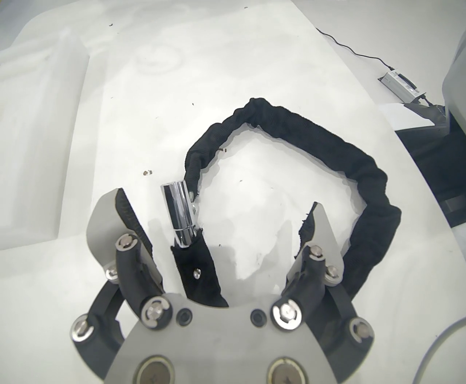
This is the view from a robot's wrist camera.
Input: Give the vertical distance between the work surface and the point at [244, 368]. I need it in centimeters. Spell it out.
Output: Ten centimetres
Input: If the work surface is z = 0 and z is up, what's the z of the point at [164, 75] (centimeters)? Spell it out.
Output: Zero centimetres
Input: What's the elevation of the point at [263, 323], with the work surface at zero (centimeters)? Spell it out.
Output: Nine centimetres
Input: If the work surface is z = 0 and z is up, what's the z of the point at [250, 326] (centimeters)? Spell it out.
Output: Nine centimetres
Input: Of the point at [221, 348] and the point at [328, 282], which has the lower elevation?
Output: The point at [328, 282]
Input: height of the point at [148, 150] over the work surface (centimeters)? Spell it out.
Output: Zero centimetres
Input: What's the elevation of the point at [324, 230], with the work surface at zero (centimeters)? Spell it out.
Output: Six centimetres
